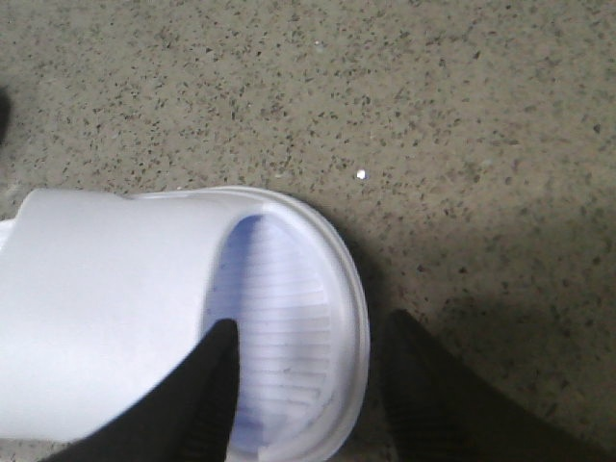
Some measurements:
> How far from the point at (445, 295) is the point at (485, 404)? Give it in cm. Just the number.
9
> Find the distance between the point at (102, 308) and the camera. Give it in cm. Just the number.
15
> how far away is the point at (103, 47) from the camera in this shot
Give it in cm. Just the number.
28
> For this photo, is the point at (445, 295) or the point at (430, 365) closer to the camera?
point at (430, 365)
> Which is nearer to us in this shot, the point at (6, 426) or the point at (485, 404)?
point at (485, 404)
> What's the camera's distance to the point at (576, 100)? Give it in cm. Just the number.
17
